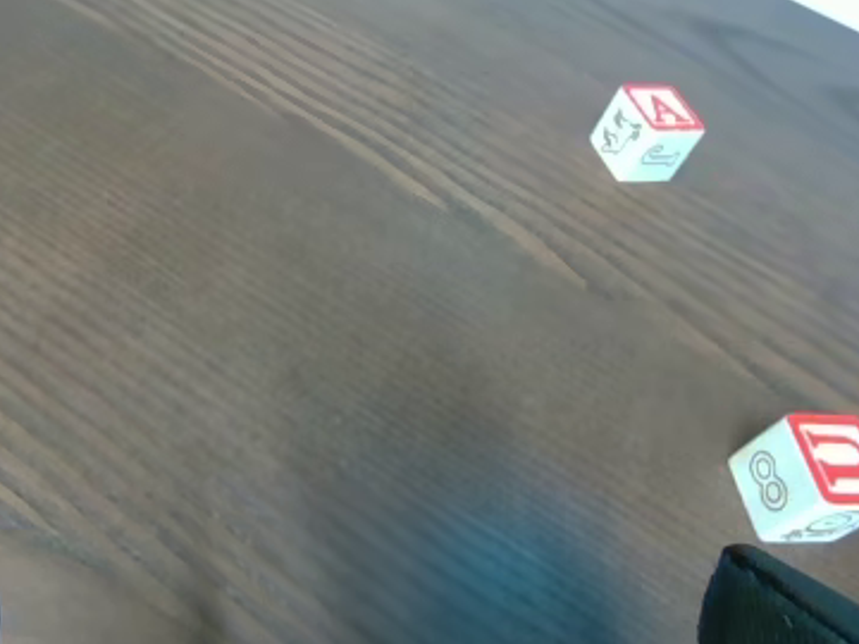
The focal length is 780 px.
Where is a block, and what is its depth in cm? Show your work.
Position in the image: (817, 480)
Edges: (782, 421), (839, 534)
Size in the image = sqrt((839 - 782)^2 + (534 - 421)^2) = 127 px
True size: about 3.9 cm
Depth = focal length * true size / size in the image = 780 * 3.9 / 127 = 24.0 cm
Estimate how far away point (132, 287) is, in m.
0.248
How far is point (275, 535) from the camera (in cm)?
21.0
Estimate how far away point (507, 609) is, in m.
0.212
